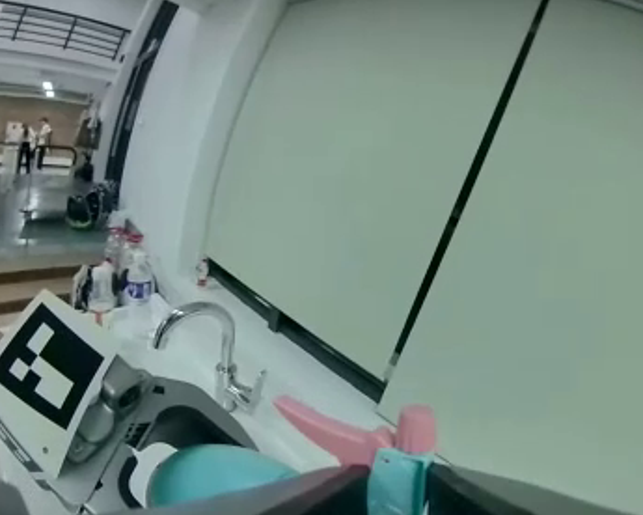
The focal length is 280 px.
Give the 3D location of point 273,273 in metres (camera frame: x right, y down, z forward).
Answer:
(-0.291, 0.091, 1.740)

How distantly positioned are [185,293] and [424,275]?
66.83 inches

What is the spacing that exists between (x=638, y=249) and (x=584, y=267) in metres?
0.208

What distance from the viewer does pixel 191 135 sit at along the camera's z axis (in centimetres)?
219.0

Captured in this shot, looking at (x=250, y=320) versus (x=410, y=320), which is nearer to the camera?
(x=410, y=320)

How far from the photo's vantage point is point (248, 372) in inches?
54.74

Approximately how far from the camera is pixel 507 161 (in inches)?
36.20

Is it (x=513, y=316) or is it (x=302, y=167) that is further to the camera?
(x=302, y=167)

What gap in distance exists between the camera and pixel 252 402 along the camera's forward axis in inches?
21.40

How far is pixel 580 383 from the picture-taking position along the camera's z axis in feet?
2.136

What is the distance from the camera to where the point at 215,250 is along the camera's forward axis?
2.201 meters

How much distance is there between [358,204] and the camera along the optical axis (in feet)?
4.429

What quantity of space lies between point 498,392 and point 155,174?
316.2cm

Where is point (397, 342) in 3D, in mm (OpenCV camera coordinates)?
(334, 373, 1178)

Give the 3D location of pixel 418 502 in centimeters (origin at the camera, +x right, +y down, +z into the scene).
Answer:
(3.4, 9.5, 7.8)

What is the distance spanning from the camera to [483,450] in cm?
85.2

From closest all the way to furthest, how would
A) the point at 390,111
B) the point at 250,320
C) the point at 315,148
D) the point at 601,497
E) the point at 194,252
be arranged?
the point at 601,497, the point at 390,111, the point at 315,148, the point at 250,320, the point at 194,252

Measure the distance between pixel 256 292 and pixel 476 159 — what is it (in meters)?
1.452

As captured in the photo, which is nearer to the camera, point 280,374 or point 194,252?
point 280,374

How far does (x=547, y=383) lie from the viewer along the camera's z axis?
2.408 feet

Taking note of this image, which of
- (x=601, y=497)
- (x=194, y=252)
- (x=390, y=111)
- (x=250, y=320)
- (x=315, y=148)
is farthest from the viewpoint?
(x=194, y=252)

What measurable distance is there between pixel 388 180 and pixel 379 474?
127.2 centimetres

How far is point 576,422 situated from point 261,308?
1885 millimetres
